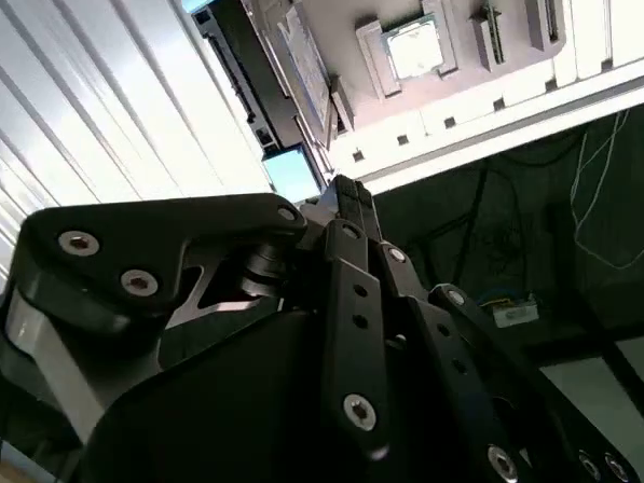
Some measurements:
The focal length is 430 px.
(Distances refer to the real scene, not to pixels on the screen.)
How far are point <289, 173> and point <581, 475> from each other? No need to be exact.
~16 cm

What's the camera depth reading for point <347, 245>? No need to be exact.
~12 cm

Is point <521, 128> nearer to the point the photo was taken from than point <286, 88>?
No

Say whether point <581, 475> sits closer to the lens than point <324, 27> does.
Yes

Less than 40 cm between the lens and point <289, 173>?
Yes

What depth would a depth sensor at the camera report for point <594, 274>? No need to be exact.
~149 cm

